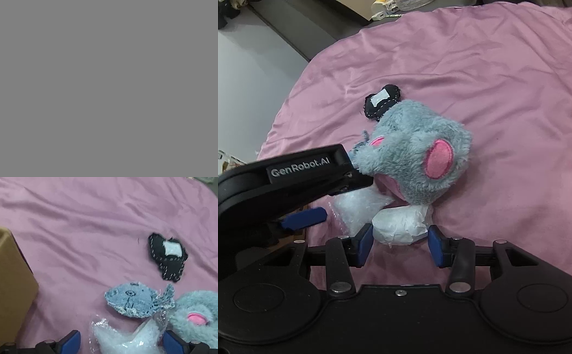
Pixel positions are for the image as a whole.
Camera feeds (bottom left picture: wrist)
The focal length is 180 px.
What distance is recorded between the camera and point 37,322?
0.527 feet

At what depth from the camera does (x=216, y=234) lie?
27.4 cm

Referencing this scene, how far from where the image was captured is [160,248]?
220mm

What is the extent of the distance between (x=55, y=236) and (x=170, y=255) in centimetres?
14.5

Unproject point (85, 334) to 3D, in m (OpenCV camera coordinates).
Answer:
(-0.023, 0.065, 0.159)

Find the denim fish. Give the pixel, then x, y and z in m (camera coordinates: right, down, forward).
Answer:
(136, 302), at (0.025, 0.034, 0.161)

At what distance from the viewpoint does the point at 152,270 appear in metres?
0.216

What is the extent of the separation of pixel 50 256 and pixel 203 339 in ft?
0.589

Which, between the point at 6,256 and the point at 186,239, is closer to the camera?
the point at 6,256

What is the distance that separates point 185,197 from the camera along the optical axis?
314 millimetres

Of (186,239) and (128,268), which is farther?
(186,239)

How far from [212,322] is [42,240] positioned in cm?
20.6

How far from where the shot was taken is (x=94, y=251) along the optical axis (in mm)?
217

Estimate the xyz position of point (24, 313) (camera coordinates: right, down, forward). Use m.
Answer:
(-0.075, 0.039, 0.141)

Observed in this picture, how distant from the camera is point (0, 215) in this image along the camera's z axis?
0.225 m

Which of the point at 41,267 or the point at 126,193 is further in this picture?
the point at 126,193

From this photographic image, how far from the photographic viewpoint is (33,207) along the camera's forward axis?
0.237 meters

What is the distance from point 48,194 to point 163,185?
210 millimetres

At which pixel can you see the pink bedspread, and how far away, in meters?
(81, 202), 0.257 meters
